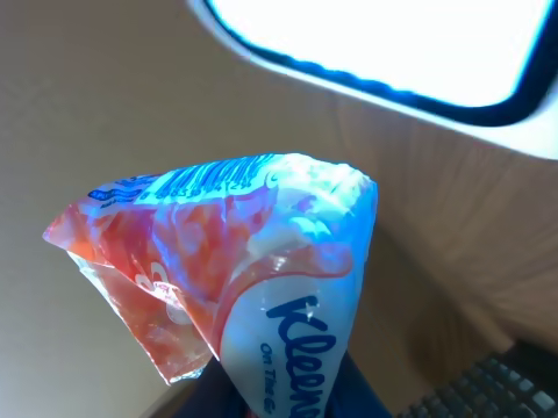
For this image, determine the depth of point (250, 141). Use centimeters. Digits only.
34.9
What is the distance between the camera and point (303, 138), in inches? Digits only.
16.3
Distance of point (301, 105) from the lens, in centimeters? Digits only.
36.2
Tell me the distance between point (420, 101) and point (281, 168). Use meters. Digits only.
0.040
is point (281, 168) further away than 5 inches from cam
No
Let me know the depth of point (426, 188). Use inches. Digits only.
14.6
